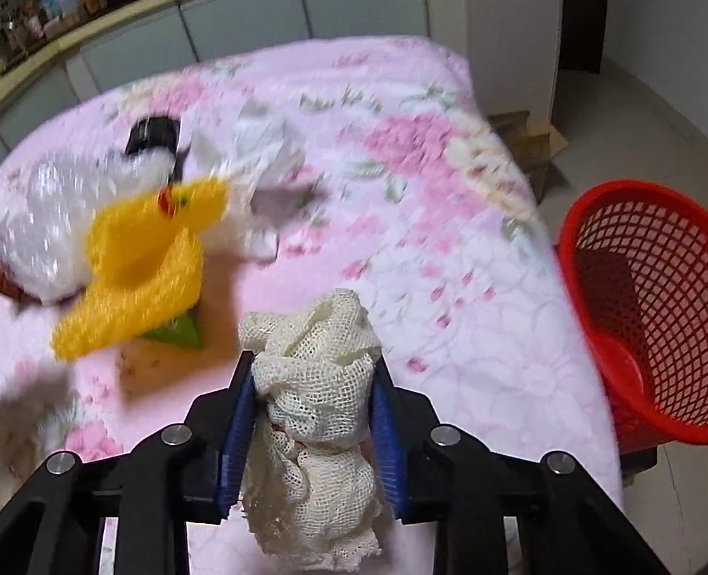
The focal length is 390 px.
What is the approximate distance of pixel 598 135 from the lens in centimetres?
136.1

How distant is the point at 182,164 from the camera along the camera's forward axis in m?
0.301

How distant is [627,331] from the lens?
350mm

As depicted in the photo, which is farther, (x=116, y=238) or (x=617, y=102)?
(x=617, y=102)

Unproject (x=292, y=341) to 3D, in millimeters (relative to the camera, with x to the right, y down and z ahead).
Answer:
(-18, 16, 112)

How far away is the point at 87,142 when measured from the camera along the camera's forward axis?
1.207 ft

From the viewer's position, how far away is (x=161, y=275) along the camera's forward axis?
6.37 inches

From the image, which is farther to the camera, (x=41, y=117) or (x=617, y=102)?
(x=617, y=102)

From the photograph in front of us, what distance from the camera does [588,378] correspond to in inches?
6.17

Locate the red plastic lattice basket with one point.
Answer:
(695, 360)

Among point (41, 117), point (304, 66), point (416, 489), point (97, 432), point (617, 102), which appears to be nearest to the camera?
point (416, 489)

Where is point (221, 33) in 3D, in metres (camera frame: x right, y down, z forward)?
(-0.378, -0.761, 0.939)

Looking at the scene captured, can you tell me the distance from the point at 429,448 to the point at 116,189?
0.675 ft

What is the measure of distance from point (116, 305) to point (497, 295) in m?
0.180

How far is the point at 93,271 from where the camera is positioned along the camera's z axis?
6.44 inches

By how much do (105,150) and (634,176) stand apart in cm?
164.7

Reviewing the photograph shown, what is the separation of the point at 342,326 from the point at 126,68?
1.290 meters

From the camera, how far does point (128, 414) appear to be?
0.171 meters
